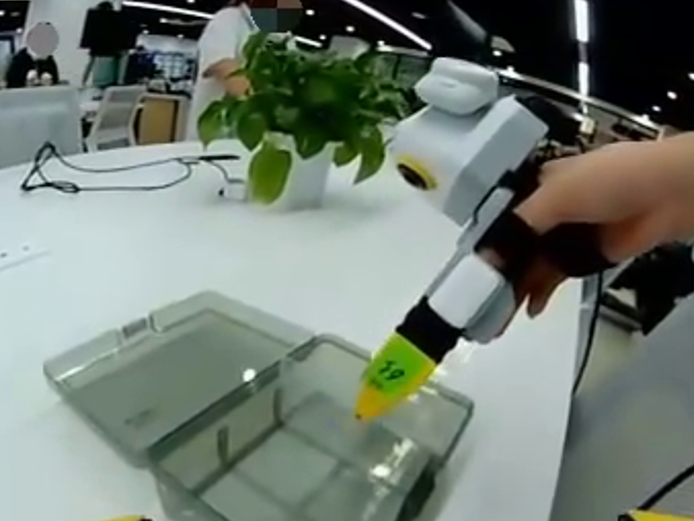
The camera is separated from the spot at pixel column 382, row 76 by 693mm.
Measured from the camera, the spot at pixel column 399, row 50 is 5383mm away.
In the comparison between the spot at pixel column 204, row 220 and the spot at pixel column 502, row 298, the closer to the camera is the spot at pixel column 502, row 298.
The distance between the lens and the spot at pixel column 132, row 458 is 174mm.
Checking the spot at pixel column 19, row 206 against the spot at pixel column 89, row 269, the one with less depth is the spot at pixel column 89, row 269.
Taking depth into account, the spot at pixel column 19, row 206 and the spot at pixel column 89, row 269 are 322mm apart.
